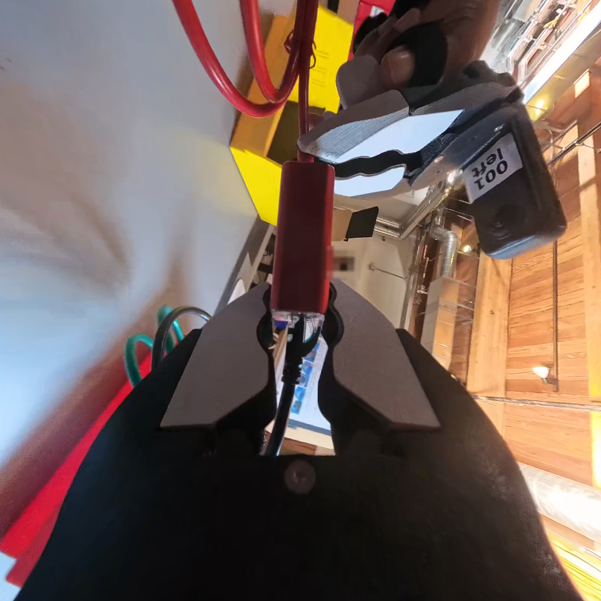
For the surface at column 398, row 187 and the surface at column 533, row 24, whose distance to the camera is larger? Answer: the surface at column 533, row 24
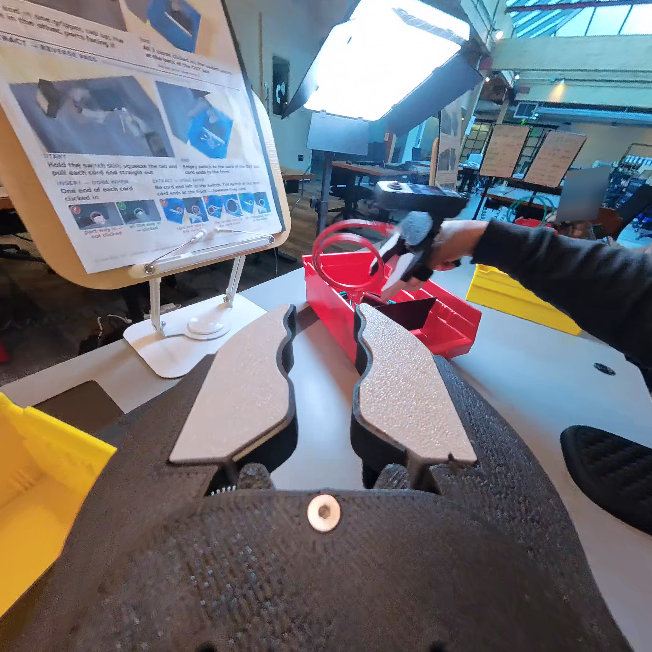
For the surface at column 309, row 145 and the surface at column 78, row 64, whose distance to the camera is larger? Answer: the surface at column 309, row 145
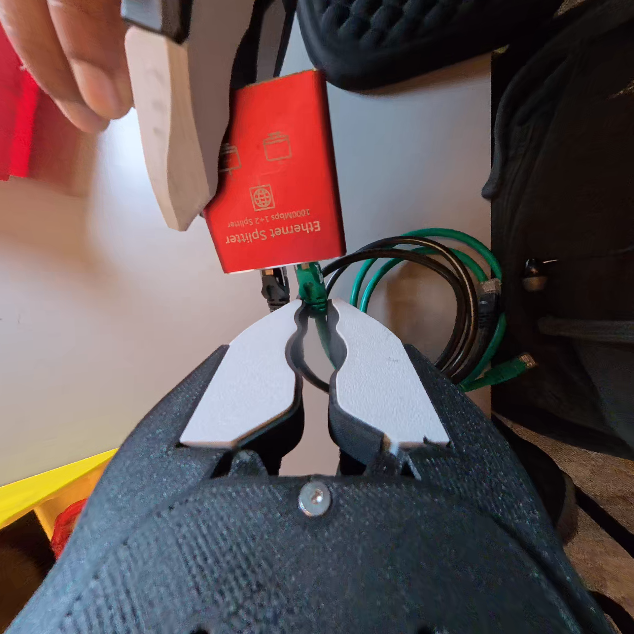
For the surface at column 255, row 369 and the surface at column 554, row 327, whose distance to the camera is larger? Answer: the surface at column 554, row 327
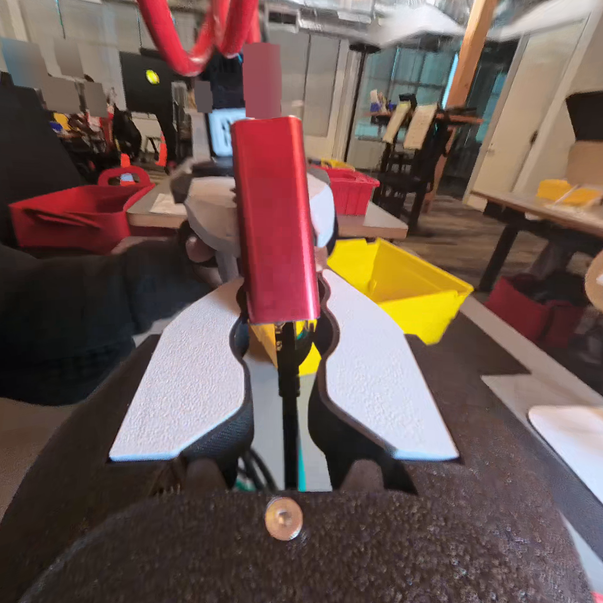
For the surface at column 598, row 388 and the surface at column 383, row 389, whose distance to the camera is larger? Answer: the surface at column 598, row 388
